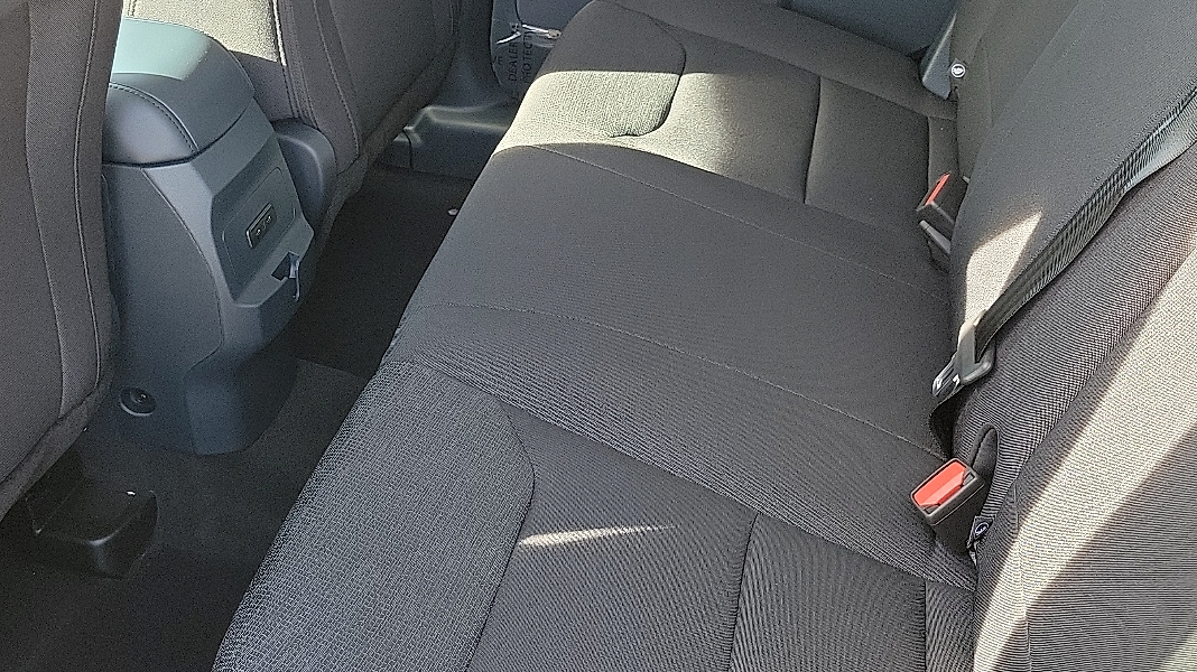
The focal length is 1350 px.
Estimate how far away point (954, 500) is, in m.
1.012
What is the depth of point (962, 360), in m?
1.150
